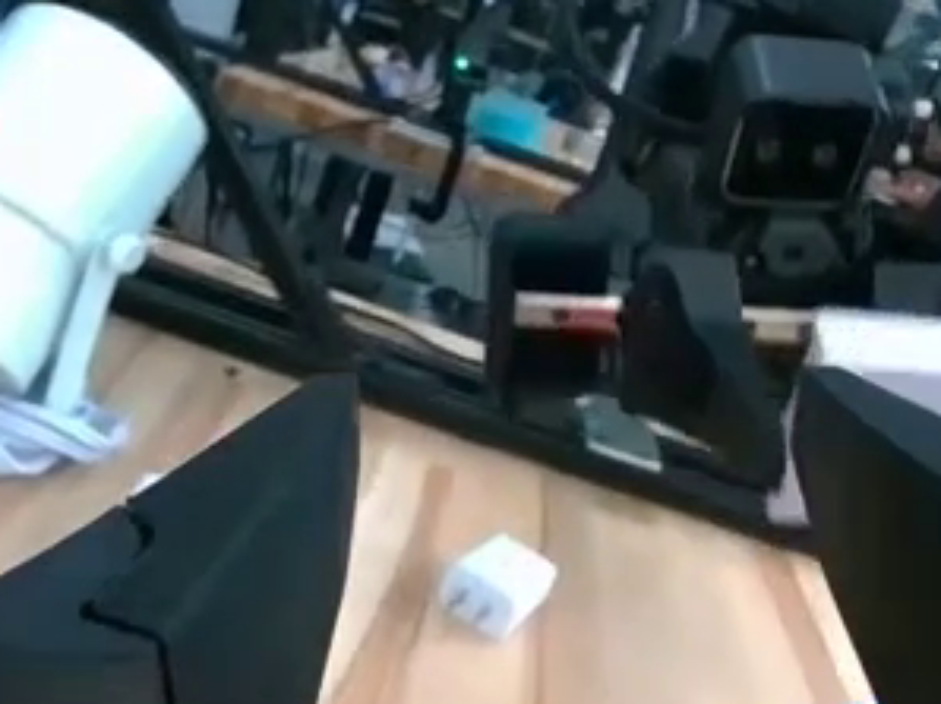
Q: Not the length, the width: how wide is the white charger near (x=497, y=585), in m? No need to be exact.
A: Just about 0.04 meters.
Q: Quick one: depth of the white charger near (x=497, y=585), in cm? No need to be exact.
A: Around 47 centimeters.
